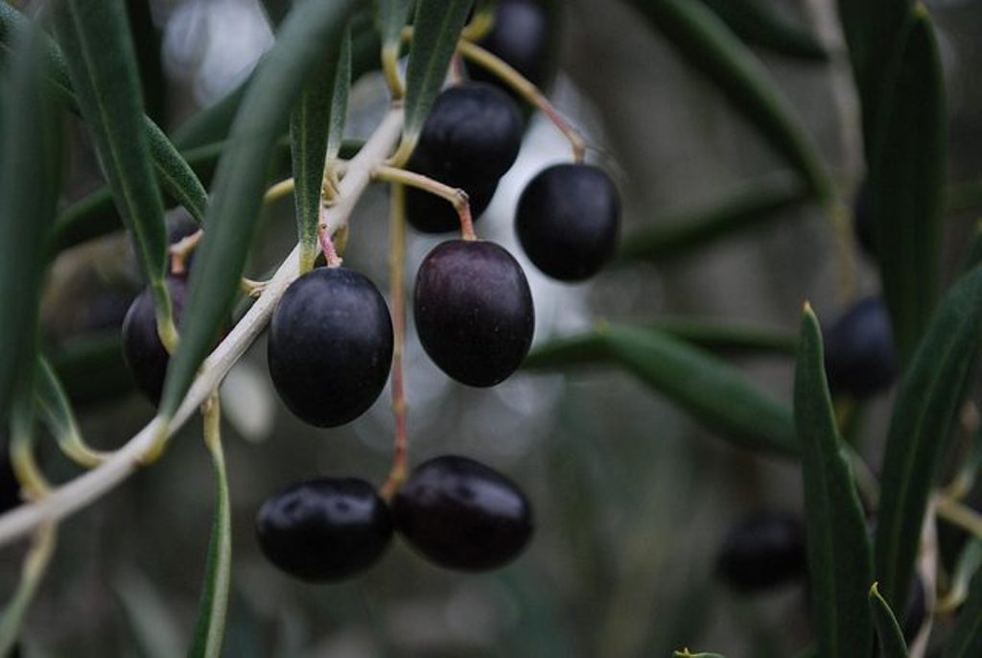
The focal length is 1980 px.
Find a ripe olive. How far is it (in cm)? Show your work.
Location: (331, 345)
Endpoints: (323, 426), (337, 270)
Size in pixels = sqrt((337 - 323)^2 + (426 - 270)^2) = 157 px
True size: about 1.6 cm
Distance from the camera = focal length * true size / size in pixels = 1980 * 1.6 / 157 = 20.2 cm
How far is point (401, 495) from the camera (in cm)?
24.9
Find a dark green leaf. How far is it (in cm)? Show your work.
Location: (911, 183)
Endpoints: (902, 361), (921, 7)
Size in pixels = sqrt((921 - 902)^2 + (361 - 7)^2) = 355 px
True size: about 4.9 cm
Distance from the camera = focal length * true size / size in pixels = 1980 * 4.9 / 355 = 27.3 cm
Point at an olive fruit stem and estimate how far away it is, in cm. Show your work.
Location: (397, 344)
Endpoints: (387, 501), (397, 182)
Size in pixels = sqrt((397 - 387)^2 + (501 - 182)^2) = 319 px
True size: about 4.0 cm
Distance from the camera = focal length * true size / size in pixels = 1980 * 4.0 / 319 = 24.8 cm
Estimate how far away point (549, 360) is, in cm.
29.9
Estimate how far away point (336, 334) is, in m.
0.200
